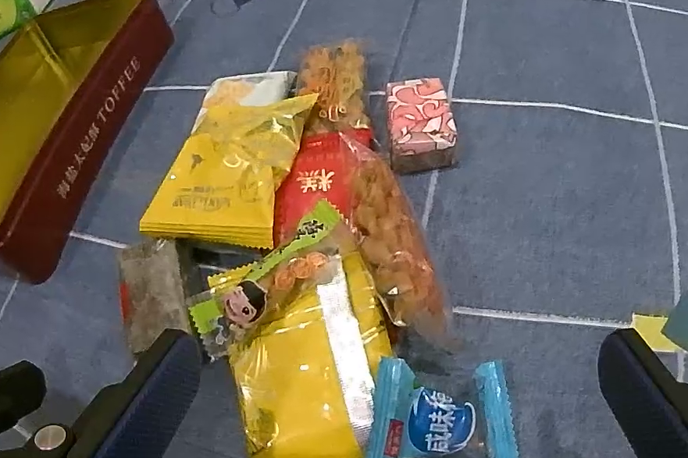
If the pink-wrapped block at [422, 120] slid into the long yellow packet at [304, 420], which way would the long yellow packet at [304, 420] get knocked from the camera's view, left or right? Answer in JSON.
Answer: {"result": "left"}
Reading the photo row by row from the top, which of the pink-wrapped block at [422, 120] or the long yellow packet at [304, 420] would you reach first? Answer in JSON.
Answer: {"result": "the pink-wrapped block"}
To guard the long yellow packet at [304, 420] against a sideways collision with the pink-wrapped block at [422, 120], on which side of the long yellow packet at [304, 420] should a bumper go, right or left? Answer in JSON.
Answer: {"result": "right"}
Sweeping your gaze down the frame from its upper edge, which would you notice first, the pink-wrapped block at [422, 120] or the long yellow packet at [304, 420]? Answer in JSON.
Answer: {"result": "the pink-wrapped block"}
